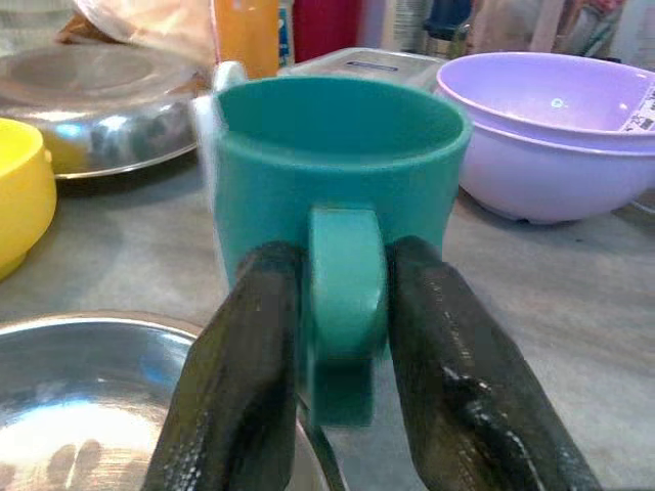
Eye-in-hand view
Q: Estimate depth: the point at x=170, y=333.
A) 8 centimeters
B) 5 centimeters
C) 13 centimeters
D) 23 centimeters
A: C
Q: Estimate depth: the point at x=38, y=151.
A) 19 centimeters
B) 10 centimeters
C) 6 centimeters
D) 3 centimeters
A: A
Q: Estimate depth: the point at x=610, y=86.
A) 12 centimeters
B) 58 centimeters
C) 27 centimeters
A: C
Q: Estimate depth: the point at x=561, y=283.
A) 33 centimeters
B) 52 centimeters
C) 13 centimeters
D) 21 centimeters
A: D
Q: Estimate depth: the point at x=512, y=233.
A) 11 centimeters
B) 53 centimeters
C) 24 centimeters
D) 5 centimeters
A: C
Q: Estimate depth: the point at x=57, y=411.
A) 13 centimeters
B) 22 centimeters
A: A
